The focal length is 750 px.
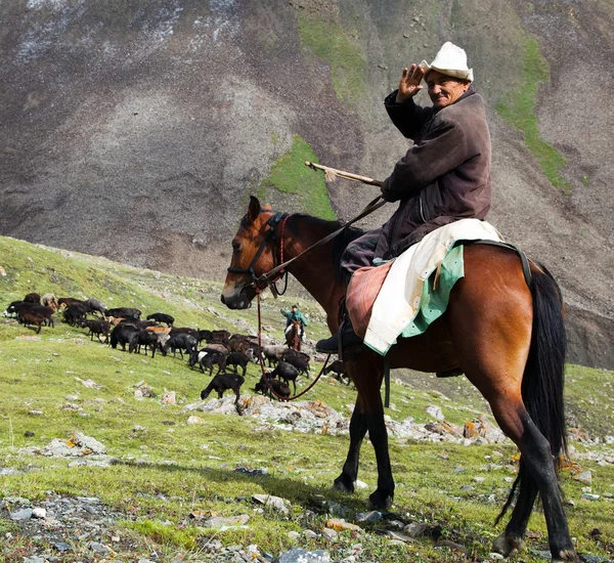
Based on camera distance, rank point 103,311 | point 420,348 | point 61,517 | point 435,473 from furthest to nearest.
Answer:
point 103,311 > point 435,473 > point 420,348 > point 61,517

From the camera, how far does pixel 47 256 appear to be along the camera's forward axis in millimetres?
35594

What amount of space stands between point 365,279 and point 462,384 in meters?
29.8

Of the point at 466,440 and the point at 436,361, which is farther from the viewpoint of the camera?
the point at 466,440

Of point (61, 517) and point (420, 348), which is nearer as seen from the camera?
point (61, 517)

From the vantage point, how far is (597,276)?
71.1 metres

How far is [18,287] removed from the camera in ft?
102

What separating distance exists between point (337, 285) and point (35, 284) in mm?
26303

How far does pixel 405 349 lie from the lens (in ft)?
23.8

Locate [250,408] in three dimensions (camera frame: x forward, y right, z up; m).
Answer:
(18.55, -1.41, -3.17)

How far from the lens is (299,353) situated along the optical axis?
2923cm

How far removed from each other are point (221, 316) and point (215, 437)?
85.6 feet

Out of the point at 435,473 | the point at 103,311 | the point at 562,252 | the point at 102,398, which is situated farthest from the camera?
the point at 562,252

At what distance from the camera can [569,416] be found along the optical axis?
32.6 meters

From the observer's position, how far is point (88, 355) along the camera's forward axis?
75.6 feet

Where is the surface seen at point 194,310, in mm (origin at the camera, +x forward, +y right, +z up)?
(38938, -5856, -1524)

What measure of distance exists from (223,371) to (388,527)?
1938 cm

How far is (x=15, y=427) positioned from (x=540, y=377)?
10.3 metres

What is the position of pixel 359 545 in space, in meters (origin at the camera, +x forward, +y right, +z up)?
(6.14, 0.43, -2.17)

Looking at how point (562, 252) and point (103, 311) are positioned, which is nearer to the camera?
point (103, 311)

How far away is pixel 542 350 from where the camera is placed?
252 inches

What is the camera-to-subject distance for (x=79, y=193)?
245 feet

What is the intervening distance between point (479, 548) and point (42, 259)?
31548 mm
